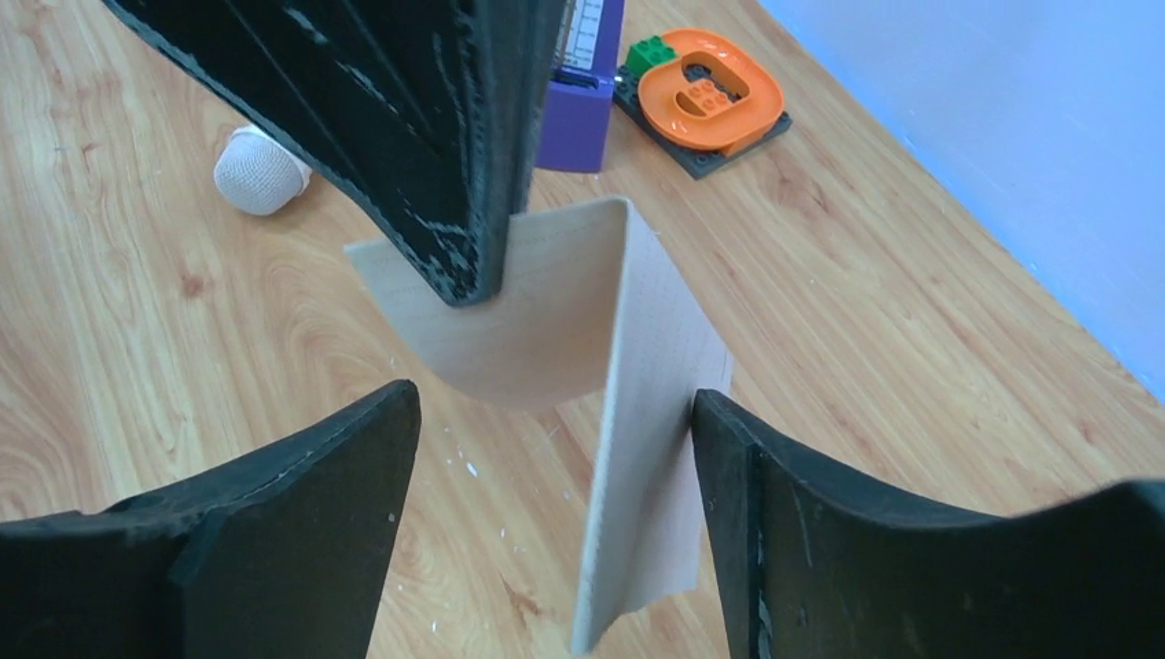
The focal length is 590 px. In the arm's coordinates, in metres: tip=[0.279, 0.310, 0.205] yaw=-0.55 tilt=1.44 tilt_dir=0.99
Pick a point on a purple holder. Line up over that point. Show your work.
Purple holder: pixel (584, 83)
Going straight down, the gripper lands at: (553, 397)
Offset right in the picture ~ 0.036 m
Offset up in the picture ~ 0.297 m
Picture right, in the arm's axes = (cos(yaw), sin(yaw)) = (cos(-0.55), sin(-0.55)) = (0.853, -0.523)
Picture up, in the arm's axes = (-sin(yaw), cos(yaw)) = (0.523, 0.853)
Move = offset right * picture right + offset up * picture up = 0.036 * (0.853, -0.523) + 0.297 * (0.523, 0.853) = (0.186, 0.235) m
New position = tip + move = (0.279, 0.310) + (0.186, 0.235) = (0.465, 0.545) m
Length of the move = sqrt(0.186**2 + 0.235**2) = 0.300 m
Lined up before moving (within 0.02 m)? 0.300 >= 0.02, so no
